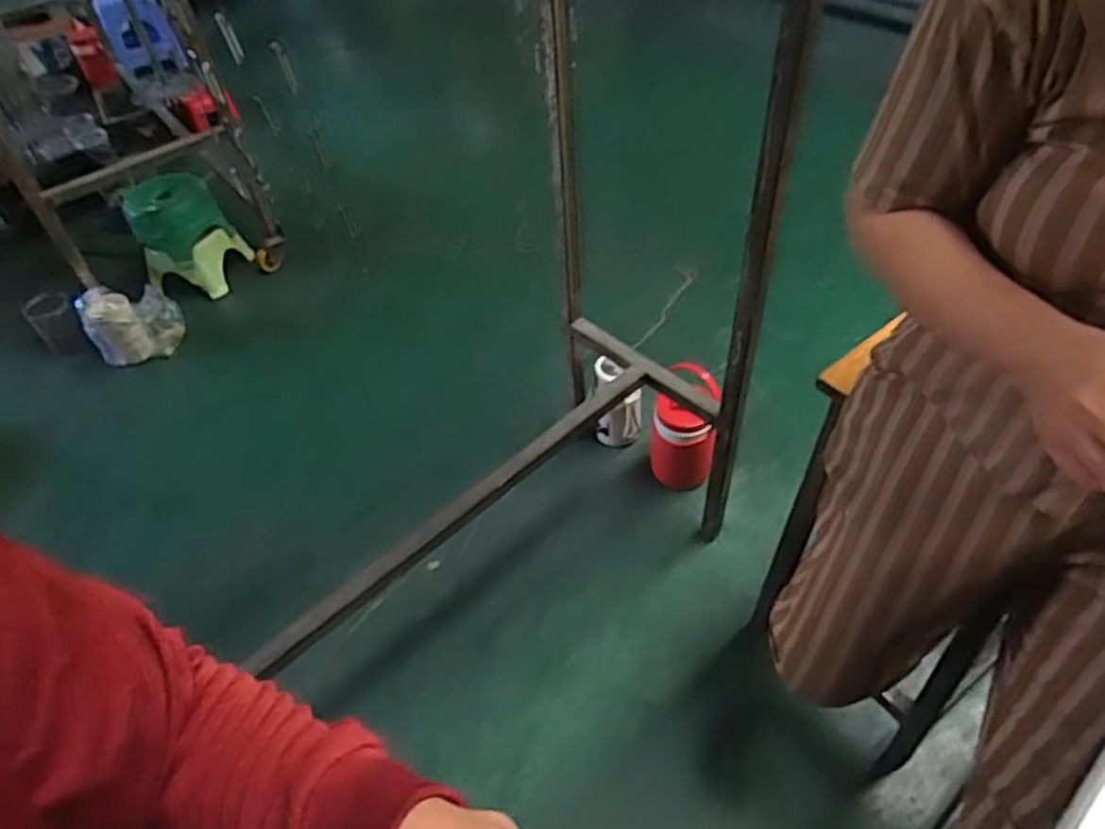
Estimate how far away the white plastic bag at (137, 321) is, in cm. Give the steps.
Edges: (81, 325), (186, 325)
Actual size ≈ 23.4 cm
Size in the image = 186 − 81 = 105 px
Focal length ≈ 740 px
Depth = focal length × actual size ÷ size in the image = 740 × 23.4 ÷ 105 = 164.9 cm
